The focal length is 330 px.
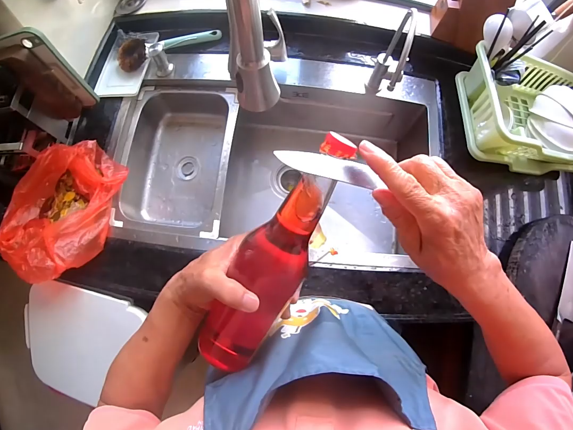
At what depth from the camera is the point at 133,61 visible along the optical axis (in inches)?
26.08

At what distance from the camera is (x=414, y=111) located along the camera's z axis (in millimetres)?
710

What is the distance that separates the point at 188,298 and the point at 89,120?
0.634 metres

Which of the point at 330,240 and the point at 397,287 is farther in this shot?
the point at 330,240

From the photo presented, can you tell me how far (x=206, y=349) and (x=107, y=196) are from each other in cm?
43.5

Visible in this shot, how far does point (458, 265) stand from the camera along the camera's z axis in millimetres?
250

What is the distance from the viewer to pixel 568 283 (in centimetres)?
54.1

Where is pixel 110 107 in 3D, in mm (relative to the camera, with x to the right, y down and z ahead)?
(-445, -255, 694)

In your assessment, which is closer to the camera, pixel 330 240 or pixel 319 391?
pixel 319 391

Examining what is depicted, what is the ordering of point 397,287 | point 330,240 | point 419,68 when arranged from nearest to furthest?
point 397,287, point 419,68, point 330,240

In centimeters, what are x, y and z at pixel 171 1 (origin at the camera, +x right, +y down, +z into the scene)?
(-31.7, -53.2, 67.0)

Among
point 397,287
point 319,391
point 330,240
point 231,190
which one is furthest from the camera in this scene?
point 231,190

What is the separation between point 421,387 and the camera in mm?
267

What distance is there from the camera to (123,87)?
0.680 meters

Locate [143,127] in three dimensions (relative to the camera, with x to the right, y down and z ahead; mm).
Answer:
(-387, -226, 788)

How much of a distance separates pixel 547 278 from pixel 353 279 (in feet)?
1.498

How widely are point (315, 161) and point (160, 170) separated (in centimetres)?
66.1

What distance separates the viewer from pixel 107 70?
70.0 centimetres

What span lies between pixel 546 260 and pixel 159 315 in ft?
2.474

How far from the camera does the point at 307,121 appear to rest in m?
0.845

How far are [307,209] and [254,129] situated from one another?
0.672 meters

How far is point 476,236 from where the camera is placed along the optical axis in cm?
25.4
